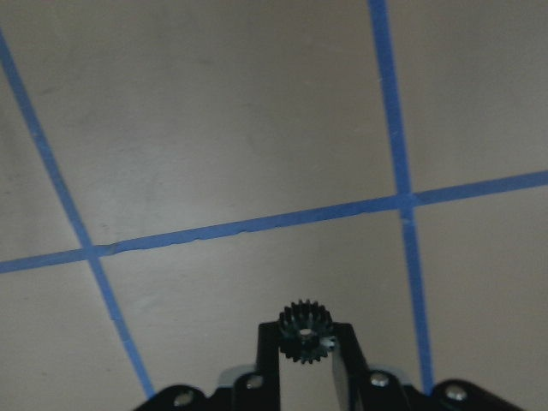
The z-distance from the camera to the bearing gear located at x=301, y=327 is 14.6 cm.
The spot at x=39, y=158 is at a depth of 28.6 cm.
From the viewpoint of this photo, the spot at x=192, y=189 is 28.3 cm away.
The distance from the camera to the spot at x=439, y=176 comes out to 26.3 cm.
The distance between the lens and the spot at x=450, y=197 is 26.7 cm.
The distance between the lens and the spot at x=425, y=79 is 24.3 cm.
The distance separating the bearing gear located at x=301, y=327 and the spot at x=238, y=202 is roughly 14.9 cm.
